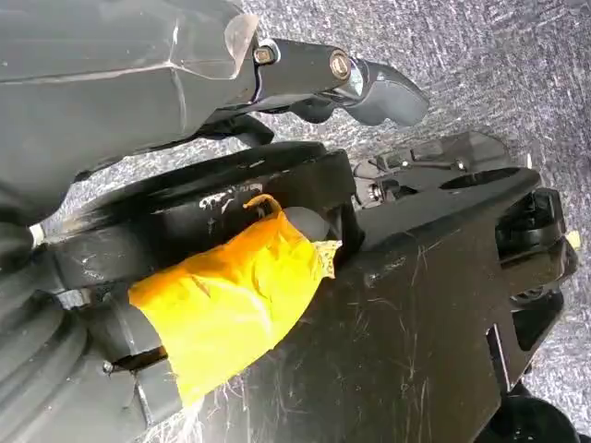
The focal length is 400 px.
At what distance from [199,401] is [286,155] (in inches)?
2.50

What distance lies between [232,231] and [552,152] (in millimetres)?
366

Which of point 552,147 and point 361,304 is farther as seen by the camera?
point 552,147

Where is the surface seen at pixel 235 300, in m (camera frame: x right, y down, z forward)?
(-0.013, 0.017, 0.088)

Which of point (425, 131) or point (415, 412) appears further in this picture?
point (425, 131)

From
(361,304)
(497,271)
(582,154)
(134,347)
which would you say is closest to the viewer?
(134,347)

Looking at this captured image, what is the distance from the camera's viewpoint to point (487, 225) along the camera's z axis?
5.57 inches

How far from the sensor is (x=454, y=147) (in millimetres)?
387

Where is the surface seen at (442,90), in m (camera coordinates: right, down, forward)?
(0.144, -0.128, 0.387)

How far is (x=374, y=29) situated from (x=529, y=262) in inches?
12.92

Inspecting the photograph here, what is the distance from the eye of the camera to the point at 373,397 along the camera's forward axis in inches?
4.34

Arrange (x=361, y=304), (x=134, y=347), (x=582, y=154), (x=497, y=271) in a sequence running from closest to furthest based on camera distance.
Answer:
1. (x=134, y=347)
2. (x=361, y=304)
3. (x=497, y=271)
4. (x=582, y=154)

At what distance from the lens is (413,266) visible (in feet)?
0.39

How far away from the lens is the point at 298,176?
103 millimetres

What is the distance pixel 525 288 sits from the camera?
0.493 ft

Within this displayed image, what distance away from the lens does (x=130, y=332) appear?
8.1 centimetres

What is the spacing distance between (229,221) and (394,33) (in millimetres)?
372

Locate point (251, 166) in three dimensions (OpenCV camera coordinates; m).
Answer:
(-0.011, -0.014, 0.102)

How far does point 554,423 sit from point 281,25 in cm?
43.8

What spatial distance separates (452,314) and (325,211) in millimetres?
58

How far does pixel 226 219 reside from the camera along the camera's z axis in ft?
0.30

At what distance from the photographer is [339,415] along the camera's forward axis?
0.10 meters

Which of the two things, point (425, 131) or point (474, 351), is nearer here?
point (474, 351)
